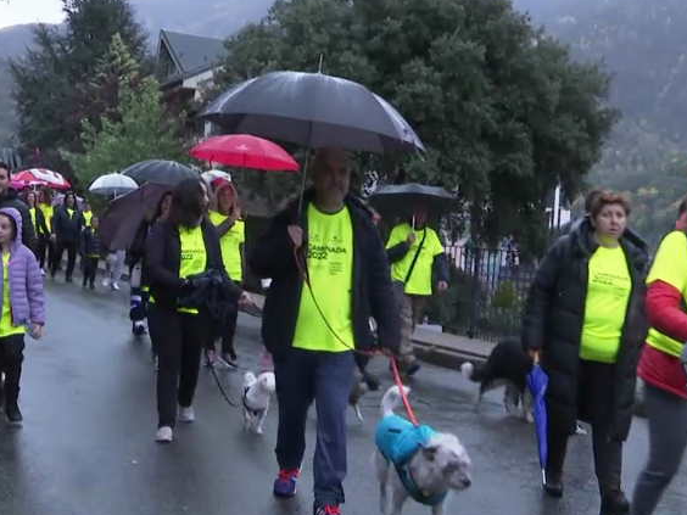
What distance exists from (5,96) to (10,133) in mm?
3251

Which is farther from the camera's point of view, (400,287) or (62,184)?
(62,184)

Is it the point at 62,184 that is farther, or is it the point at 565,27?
the point at 565,27

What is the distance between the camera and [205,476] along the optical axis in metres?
6.85

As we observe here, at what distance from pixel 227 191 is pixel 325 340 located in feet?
17.7

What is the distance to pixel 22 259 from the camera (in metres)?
7.77

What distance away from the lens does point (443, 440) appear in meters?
5.43

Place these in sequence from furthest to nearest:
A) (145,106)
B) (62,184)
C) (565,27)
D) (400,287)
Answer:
(565,27) → (145,106) → (62,184) → (400,287)

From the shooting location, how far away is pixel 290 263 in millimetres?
5810

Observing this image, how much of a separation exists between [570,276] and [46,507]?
3.51 meters

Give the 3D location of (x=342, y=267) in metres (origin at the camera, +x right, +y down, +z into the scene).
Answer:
(-0.01, 0.06, 5.85)

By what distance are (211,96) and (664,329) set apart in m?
24.7

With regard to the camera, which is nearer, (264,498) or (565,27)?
(264,498)

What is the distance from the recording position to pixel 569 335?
21.2 ft

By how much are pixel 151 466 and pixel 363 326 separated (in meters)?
2.10

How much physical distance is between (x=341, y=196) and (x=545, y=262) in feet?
5.27

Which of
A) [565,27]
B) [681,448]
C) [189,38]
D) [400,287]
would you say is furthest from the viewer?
[565,27]

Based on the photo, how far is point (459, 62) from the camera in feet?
67.6

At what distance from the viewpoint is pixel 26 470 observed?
671 cm

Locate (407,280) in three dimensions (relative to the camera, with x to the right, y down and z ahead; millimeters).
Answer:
(709, 258, 11472)

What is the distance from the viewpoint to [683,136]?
43850 mm

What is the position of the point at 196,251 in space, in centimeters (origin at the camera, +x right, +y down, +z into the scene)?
(-118, -5, 811)

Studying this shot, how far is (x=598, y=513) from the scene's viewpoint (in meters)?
6.68
